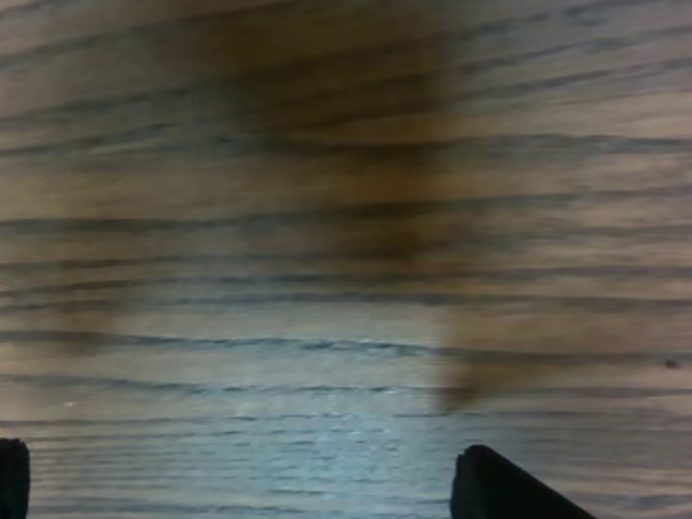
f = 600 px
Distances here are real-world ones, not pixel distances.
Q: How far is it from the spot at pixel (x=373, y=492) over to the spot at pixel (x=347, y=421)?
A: The estimated distance from the spot at pixel (x=347, y=421) to the spot at pixel (x=373, y=492) is 17 millimetres.
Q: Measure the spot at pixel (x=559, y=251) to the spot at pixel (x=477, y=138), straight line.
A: The spot at pixel (x=477, y=138) lies at a distance from the spot at pixel (x=559, y=251) of about 23 millimetres.
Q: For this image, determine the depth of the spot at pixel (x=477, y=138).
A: From the viewpoint of this photo, the spot at pixel (x=477, y=138) is 95 millimetres away.
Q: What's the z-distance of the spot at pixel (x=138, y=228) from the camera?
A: The range from the camera to the spot at pixel (x=138, y=228) is 98 millimetres.
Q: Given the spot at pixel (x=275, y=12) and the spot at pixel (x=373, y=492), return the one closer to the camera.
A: The spot at pixel (x=275, y=12) and the spot at pixel (x=373, y=492) differ in depth, and the closer of them is the spot at pixel (x=275, y=12).
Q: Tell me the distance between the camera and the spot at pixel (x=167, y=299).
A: The z-distance from the camera to the spot at pixel (x=167, y=299) is 103 millimetres.
